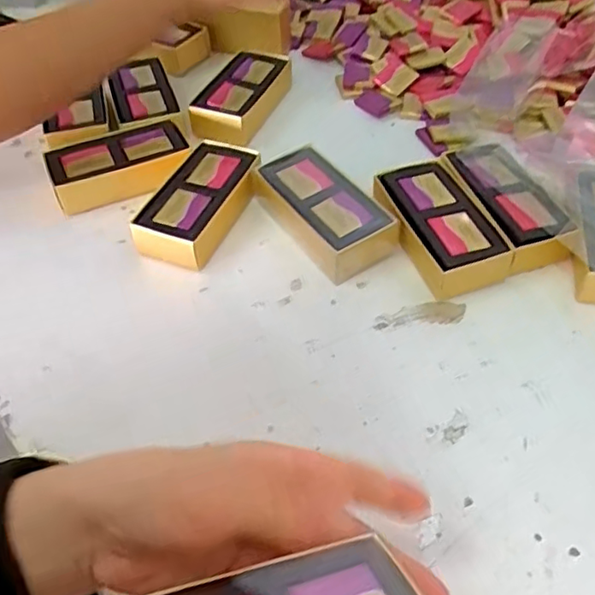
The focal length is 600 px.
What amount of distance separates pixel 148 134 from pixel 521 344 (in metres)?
0.35

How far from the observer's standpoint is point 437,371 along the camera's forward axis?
1.262 feet

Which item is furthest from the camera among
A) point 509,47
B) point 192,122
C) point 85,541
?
point 509,47

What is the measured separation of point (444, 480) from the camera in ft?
1.10

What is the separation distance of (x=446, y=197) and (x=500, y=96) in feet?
0.65

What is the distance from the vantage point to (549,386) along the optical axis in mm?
372

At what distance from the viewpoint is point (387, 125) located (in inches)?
22.37

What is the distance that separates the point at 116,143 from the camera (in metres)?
0.50

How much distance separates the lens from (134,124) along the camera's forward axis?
0.52 metres

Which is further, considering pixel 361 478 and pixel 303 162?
pixel 303 162

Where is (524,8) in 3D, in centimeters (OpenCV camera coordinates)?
(24.3, -31.0, 64.0)

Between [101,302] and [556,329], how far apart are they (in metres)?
0.31

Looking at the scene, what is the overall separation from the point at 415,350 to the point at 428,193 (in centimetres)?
12.9

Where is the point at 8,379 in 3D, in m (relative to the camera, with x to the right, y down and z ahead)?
(-0.189, 0.054, 0.390)

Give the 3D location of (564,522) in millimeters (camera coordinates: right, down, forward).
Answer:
(143, 120, 320)

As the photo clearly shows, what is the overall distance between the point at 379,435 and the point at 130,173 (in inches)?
11.38

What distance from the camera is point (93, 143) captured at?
1.653ft

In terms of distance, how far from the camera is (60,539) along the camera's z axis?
0.766ft

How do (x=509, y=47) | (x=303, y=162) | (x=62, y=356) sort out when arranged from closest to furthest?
(x=62, y=356) < (x=303, y=162) < (x=509, y=47)

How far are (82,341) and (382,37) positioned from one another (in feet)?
1.53

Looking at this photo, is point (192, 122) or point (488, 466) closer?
point (488, 466)

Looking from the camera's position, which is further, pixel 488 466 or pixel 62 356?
pixel 62 356

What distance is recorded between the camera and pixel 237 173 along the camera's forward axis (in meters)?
0.47
